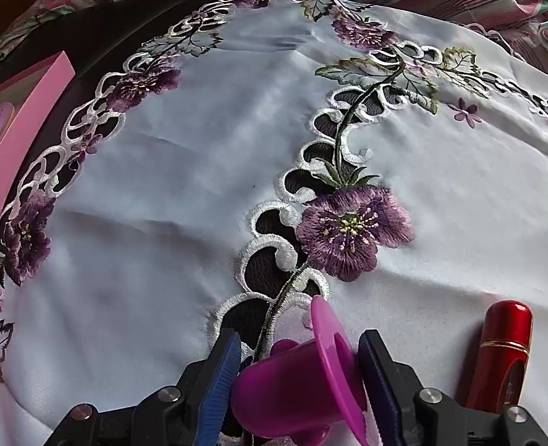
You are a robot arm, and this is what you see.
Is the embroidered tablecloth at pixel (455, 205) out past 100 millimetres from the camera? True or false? true
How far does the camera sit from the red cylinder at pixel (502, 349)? 95 millimetres
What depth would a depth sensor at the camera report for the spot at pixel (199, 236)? 143 millimetres
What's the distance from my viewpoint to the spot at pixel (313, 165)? 164 millimetres
